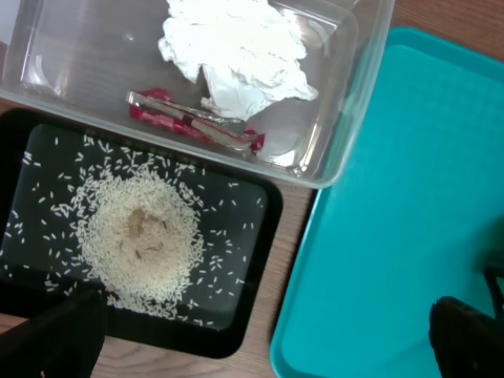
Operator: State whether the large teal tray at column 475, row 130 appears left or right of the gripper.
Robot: right
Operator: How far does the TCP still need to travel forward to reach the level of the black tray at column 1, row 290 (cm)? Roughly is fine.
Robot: ~19cm
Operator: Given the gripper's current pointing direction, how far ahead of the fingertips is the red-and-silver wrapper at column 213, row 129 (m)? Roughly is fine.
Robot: ~0.22m
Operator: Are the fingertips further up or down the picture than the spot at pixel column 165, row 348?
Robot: up
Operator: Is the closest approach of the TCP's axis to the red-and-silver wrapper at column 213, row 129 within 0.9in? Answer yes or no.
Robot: no
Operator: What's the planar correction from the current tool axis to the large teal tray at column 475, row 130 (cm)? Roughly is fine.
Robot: 24cm to the right, 4cm down
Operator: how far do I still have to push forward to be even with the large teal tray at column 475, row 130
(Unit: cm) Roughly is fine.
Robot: ~31cm
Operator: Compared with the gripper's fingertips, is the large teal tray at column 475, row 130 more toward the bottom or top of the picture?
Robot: top
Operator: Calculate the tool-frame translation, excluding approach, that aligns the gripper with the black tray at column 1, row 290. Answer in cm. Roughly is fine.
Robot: 27cm to the left, 17cm down
